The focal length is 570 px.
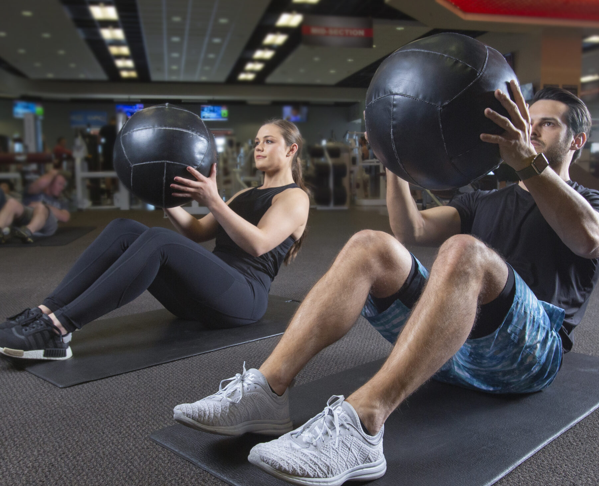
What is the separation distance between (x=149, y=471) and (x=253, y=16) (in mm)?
9999

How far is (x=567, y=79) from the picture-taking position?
9.11 metres

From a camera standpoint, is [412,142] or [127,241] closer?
[412,142]

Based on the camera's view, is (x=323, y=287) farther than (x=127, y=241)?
No

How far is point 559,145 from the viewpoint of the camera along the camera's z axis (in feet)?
4.69

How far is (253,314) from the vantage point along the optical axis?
7.09 ft

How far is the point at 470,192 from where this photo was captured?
67.1 inches

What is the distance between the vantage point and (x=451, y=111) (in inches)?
41.8

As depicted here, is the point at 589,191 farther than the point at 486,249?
Yes

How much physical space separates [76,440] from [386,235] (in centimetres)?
87

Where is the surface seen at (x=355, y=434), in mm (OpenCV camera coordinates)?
(104, 353, 1043)

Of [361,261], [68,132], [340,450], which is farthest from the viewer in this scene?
[68,132]

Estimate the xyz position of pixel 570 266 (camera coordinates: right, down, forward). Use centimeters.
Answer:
(67, 6, 139)

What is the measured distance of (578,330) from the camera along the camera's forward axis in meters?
2.31

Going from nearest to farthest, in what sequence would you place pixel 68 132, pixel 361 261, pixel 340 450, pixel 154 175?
pixel 340 450 < pixel 361 261 < pixel 154 175 < pixel 68 132

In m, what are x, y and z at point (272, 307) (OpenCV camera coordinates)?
(-0.13, 0.30, 2.64)

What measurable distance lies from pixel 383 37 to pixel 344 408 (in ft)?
3.62

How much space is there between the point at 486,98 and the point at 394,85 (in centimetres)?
18

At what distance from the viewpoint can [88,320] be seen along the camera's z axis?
1.78 metres

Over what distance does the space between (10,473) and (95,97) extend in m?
19.6

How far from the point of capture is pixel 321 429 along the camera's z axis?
104cm

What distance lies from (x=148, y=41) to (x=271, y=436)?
12.3 meters

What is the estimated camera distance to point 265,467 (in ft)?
3.34
